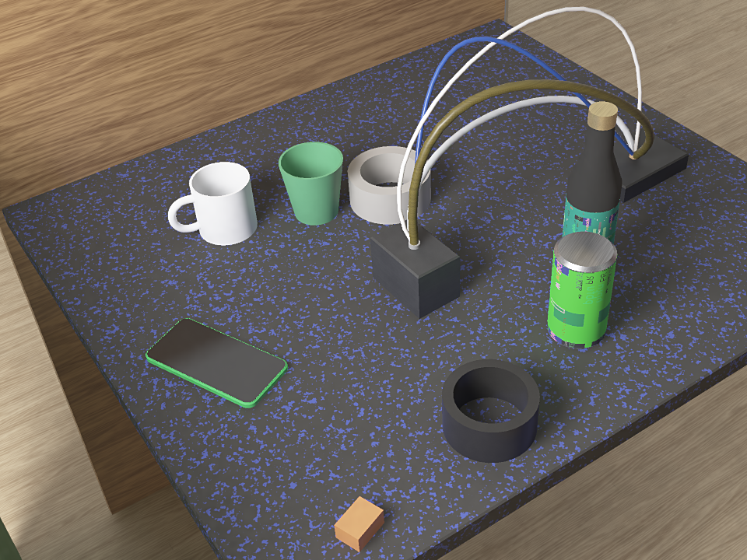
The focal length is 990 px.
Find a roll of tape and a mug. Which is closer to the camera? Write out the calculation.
Roll of tape: at (492, 386), depth ≈ 105.3 cm
Mug: at (219, 211), depth ≈ 124.5 cm
Comparison: 105.3 < 124.5
Closer: roll of tape
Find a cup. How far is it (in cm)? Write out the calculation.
Position in the image: (314, 192)
Edge pixels: (304, 143), (330, 220)
Span in pixels = √((330 - 304)² + (220 - 143)²) = 81 px
Physical span ≈ 10.7 cm
Depth = focal length · physical span / span in pixels = 990 · 10.7 / 81 = 130.8 cm
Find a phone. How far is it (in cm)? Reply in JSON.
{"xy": [217, 362], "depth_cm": 111.5}
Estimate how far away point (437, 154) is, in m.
1.19
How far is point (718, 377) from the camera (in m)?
1.09
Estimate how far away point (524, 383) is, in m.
1.01
